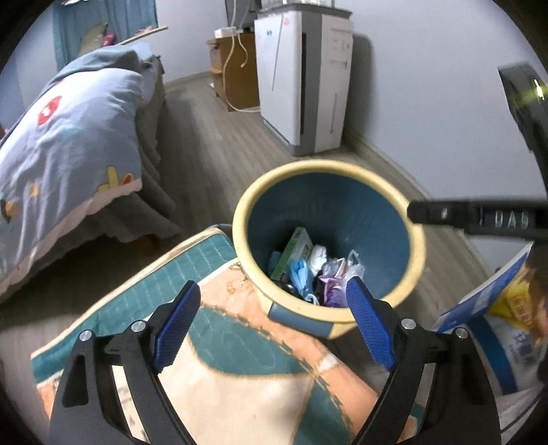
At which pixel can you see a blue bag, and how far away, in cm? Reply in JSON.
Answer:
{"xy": [300, 274], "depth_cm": 37.0}

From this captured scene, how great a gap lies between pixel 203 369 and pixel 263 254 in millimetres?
228

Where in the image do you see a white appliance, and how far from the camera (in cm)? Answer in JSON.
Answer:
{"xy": [301, 79], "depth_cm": 56.3}

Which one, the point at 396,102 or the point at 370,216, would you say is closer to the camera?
the point at 370,216

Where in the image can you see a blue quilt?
(69, 137)

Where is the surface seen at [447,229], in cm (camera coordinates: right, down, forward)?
(55.5, 1.1, 50.6)

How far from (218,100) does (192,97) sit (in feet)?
1.176

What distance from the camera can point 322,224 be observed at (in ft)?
1.409

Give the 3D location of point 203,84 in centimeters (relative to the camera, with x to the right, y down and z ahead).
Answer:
(-76.3, -154.4, 181.8)

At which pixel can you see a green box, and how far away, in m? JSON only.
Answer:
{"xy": [295, 250], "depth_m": 0.405}

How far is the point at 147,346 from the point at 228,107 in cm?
135.3

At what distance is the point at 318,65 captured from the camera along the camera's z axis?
0.530m

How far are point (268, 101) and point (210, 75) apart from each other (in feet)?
6.837

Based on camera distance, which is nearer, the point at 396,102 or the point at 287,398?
the point at 287,398

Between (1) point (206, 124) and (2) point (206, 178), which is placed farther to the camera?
(1) point (206, 124)

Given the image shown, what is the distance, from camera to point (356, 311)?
0.095 meters

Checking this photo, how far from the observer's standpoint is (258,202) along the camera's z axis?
30.5 centimetres

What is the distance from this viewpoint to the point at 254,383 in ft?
0.568

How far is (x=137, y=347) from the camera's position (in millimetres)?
54

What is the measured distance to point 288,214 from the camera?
391mm

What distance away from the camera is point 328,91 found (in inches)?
24.48
